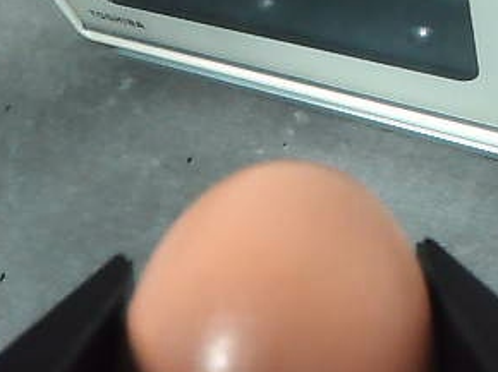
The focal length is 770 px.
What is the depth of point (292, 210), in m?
0.101
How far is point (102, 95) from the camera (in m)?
0.499
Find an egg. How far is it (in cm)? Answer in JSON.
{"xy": [277, 371], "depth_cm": 8.9}
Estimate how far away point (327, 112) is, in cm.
43.8
